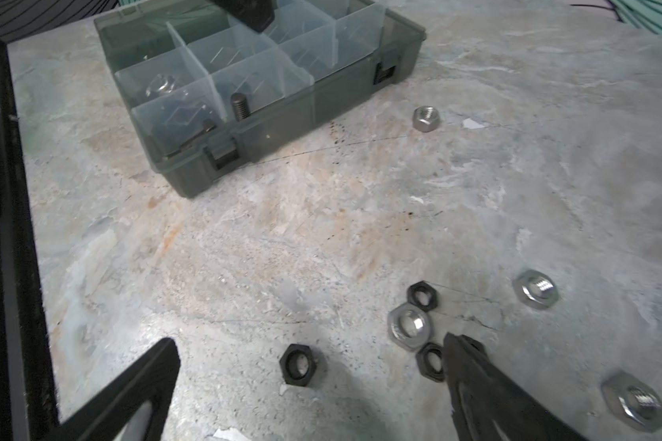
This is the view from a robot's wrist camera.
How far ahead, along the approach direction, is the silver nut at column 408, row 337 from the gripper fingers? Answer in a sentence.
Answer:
The along-axis distance from the fingertips to the silver nut at column 408, row 337 works out to 5.1 cm.
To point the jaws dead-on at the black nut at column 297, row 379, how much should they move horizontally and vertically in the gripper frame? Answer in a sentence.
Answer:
To center the black nut at column 297, row 379 on the tool axis, the gripper moves 0.4 cm to the left and 7.4 cm down.
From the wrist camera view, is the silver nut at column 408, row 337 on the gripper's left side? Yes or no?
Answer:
no
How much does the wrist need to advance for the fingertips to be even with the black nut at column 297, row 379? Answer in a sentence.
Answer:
Only counting the approach direction, the black nut at column 297, row 379 is forward of the fingertip plane by 3.6 cm.
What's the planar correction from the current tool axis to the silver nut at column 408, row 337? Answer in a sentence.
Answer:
The in-plane displacement from the gripper axis to the silver nut at column 408, row 337 amounts to 6.5 cm to the right and 6.1 cm down.
